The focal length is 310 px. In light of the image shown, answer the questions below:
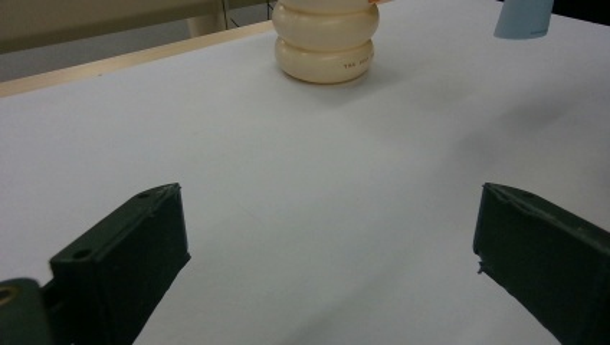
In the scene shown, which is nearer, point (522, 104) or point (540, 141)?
point (540, 141)

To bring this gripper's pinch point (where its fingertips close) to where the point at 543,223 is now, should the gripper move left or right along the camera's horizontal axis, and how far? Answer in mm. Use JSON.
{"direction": "right", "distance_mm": 44}

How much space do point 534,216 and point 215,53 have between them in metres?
0.371

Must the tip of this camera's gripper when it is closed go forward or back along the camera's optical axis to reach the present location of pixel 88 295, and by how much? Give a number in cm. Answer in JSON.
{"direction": "back", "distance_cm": 5.5}

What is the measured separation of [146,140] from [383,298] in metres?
0.210

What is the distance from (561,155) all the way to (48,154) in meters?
0.395

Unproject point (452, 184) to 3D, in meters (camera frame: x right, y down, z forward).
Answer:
(0.103, 0.008, 0.217)

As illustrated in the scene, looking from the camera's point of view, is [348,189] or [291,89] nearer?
[348,189]

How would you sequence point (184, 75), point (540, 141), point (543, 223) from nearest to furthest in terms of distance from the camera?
point (543, 223), point (540, 141), point (184, 75)

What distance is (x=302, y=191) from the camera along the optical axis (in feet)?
0.691

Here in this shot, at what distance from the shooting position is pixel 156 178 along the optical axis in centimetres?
21.8

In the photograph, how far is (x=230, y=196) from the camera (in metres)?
0.207

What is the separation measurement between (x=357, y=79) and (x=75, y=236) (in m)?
0.273

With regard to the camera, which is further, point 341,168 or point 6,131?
point 6,131

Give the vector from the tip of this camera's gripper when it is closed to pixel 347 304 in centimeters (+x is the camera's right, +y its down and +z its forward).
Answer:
(1.2, 5.8, 4.2)

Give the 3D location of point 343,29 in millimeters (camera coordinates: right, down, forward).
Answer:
(34, -126, 274)

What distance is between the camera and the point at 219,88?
31.0cm

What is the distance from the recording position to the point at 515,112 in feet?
0.933

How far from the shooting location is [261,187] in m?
0.213

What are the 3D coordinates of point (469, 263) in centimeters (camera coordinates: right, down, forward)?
(9.1, 5.1, 17.2)

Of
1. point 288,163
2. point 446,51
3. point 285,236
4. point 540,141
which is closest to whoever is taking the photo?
point 285,236

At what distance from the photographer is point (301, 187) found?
21.4 centimetres

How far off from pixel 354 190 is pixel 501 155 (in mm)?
124

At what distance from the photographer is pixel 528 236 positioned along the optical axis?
73 mm

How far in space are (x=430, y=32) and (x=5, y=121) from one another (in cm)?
48.2

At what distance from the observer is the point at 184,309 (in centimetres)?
15.3

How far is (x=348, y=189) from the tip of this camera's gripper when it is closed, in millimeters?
102
